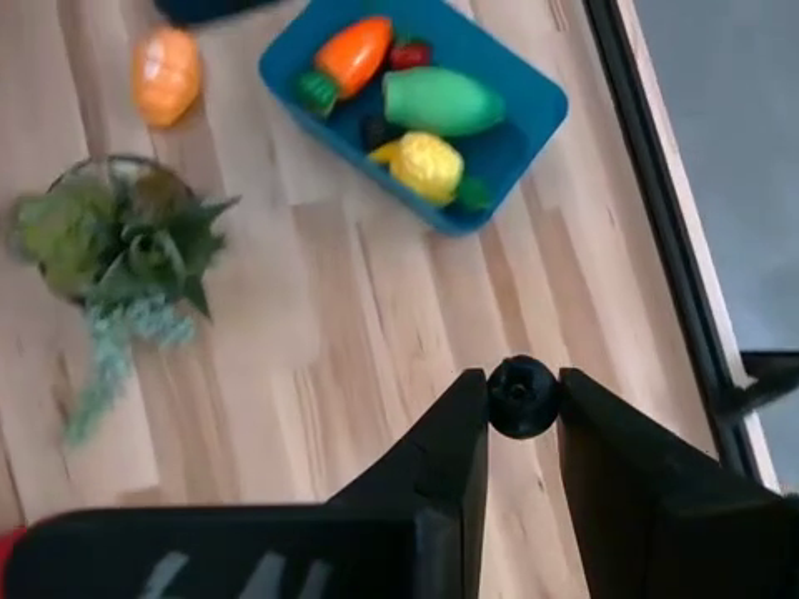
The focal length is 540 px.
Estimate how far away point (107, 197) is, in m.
0.318
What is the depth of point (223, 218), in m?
0.403
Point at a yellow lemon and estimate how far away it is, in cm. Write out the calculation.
Location: (428, 165)
Edges: (392, 139), (458, 188)
Size in the image = sqrt((458 - 392)^2 + (188 - 139)^2) = 82 px
Physical size: about 5.7 cm
Distance from the camera = focal length * physical size / size in the image = 540 * 5.7 / 82 = 37.5 cm
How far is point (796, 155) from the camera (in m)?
1.452
